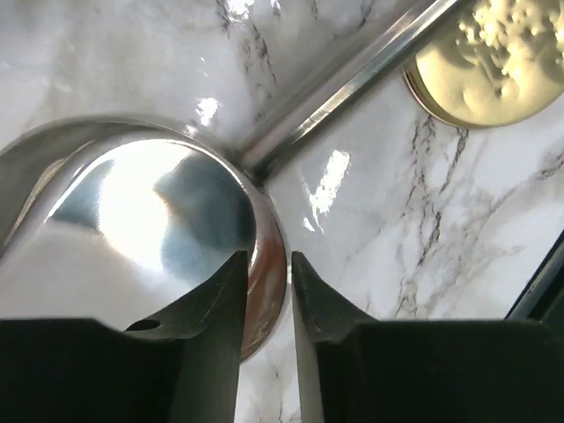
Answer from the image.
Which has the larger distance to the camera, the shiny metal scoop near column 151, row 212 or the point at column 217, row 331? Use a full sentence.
Of the pair the shiny metal scoop near column 151, row 212 and the point at column 217, row 331, the one farther out is the shiny metal scoop near column 151, row 212.
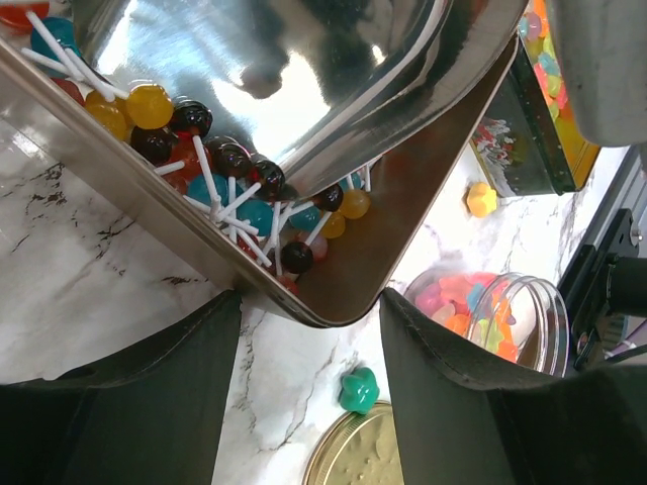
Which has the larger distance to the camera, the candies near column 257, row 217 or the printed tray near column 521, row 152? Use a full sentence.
Of the pair the candies near column 257, row 217 and the printed tray near column 521, row 152, the one farther out is the printed tray.
